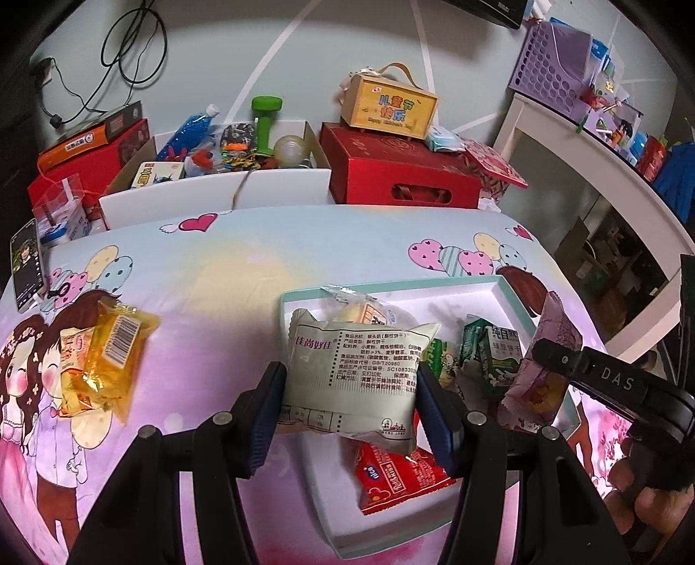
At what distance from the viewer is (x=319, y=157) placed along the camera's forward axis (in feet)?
1.48

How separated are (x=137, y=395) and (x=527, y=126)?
0.99 metres

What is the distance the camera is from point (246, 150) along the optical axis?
49.2 cm

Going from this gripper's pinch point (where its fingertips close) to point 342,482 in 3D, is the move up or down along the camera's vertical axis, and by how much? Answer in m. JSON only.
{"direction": "down", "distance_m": 0.109}

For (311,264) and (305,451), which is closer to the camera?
(305,451)

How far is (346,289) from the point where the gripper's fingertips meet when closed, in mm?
133

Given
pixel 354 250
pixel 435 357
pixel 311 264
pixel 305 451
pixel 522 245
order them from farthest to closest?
pixel 522 245, pixel 354 250, pixel 311 264, pixel 435 357, pixel 305 451

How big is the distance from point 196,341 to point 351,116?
55.7cm

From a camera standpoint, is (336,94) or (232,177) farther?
(336,94)

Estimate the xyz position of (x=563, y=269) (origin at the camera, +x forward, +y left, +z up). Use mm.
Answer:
(1288, -1393, 190)

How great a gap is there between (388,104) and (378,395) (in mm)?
628

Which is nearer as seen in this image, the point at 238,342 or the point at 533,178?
the point at 238,342

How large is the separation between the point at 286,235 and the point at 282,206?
0.07m

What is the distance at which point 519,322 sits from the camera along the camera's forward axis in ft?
0.98

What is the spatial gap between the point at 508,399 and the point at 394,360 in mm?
122

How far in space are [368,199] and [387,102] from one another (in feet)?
0.88

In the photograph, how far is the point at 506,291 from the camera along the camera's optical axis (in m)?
0.32

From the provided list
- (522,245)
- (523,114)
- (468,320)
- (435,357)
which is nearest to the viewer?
(435,357)

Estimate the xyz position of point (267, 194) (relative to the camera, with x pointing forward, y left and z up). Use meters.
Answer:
(0.388, 0.125, 0.166)

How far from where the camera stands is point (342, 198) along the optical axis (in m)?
0.47

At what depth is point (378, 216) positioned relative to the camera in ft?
1.32

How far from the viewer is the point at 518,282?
1.161 feet

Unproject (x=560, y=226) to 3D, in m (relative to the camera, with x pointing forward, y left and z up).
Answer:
(1.184, -1.289, 0.440)

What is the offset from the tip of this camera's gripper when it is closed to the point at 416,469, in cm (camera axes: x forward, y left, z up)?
(2.5, -4.9, -8.4)

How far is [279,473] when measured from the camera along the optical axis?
0.17m

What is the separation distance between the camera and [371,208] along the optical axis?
416 millimetres

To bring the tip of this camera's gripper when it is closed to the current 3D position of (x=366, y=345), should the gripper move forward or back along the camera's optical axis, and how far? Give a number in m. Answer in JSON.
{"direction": "back", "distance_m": 0.021}
